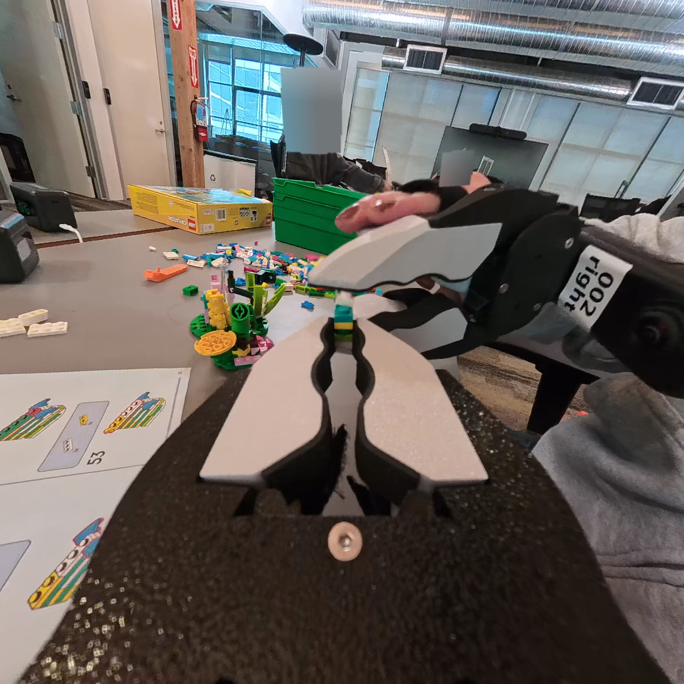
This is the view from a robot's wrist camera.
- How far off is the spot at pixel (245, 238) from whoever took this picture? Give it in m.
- About 0.648 meters.
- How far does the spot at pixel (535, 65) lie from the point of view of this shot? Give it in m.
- About 4.613 meters.
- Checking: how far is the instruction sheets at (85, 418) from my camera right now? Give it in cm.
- About 18.7 centimeters.
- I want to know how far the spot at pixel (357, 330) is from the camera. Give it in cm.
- About 11.8 centimeters.
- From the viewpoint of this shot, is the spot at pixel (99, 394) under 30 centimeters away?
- Yes.
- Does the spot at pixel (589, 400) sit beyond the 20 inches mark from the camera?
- No.
